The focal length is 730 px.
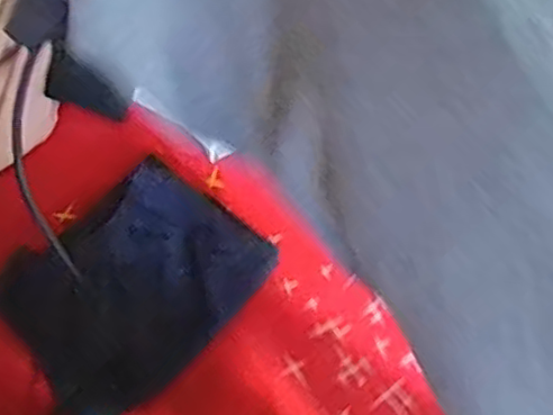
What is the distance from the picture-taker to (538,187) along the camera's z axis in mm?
191

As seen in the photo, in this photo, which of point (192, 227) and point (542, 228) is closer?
point (542, 228)

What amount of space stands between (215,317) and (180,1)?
1.612ft

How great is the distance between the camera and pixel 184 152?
80.8 cm

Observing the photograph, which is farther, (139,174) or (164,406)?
(139,174)

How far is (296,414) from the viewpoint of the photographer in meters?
0.696

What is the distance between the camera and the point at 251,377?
27.81 inches

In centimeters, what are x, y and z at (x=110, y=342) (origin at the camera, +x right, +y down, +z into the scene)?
(-16.0, 13.0, 71.4)

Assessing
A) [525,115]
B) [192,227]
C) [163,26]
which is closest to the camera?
[525,115]

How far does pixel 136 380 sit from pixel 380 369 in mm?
234

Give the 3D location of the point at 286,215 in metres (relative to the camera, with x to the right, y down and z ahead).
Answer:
(0.010, 0.008, 0.780)

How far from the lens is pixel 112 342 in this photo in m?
0.714

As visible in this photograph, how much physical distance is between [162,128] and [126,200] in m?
0.100

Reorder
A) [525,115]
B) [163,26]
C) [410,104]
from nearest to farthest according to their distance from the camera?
[525,115] < [410,104] < [163,26]

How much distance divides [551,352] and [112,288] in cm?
57.5

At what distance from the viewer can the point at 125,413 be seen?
68.5cm

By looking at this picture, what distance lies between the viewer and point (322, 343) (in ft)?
2.384

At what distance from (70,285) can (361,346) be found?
0.964ft

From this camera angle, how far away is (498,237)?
209 mm

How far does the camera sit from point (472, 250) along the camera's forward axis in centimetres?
21.8

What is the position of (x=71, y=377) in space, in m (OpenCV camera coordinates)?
(-0.194, 0.160, 0.698)

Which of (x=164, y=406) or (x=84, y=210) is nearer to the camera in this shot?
(x=164, y=406)

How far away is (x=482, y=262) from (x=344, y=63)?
75 mm
